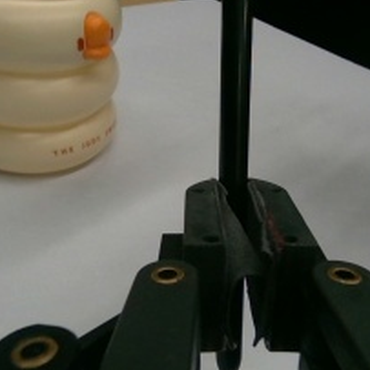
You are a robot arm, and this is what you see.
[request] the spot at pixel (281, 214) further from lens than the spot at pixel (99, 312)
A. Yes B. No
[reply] B
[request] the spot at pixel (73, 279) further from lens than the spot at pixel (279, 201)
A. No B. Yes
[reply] B
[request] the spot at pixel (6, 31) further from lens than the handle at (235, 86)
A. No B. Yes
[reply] B
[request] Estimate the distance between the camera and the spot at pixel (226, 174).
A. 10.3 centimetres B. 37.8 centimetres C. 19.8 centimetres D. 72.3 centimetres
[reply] A
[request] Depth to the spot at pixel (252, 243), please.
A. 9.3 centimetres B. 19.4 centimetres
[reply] A
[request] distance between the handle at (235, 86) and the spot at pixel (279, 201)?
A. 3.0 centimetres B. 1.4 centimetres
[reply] A
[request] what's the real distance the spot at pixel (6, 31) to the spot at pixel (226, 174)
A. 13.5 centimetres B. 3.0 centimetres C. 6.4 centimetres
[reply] A
